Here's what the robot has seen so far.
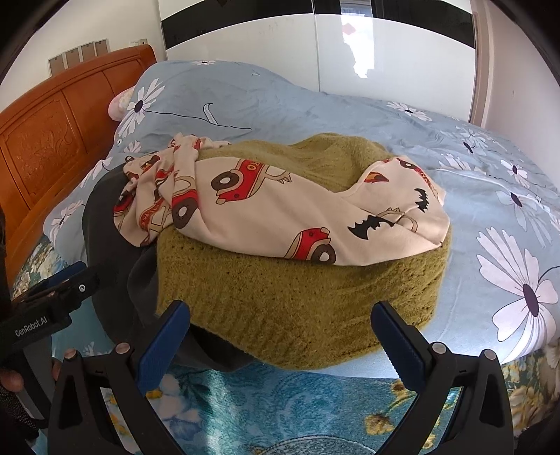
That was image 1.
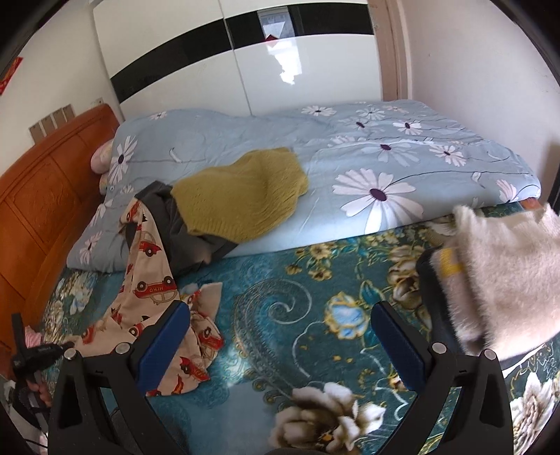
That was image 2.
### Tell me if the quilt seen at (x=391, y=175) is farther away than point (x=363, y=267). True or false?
True.

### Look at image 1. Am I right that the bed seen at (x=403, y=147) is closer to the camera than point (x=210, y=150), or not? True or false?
False.

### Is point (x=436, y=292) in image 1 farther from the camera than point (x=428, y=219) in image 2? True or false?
False.

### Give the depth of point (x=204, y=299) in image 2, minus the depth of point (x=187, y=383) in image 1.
21.6 cm.

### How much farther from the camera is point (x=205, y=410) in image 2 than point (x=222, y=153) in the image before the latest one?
3.7 cm.

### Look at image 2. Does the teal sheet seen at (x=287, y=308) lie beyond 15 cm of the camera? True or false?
True.

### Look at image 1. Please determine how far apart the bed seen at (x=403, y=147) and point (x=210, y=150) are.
Approximately 41.3 cm.

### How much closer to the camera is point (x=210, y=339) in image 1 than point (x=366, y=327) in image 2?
15.7 cm.

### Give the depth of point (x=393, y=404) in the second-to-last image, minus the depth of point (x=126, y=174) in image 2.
-65.2 cm.

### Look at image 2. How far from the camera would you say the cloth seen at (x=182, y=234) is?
Approximately 41.1 cm.

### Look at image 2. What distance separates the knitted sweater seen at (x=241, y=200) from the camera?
Approximately 44.3 cm.

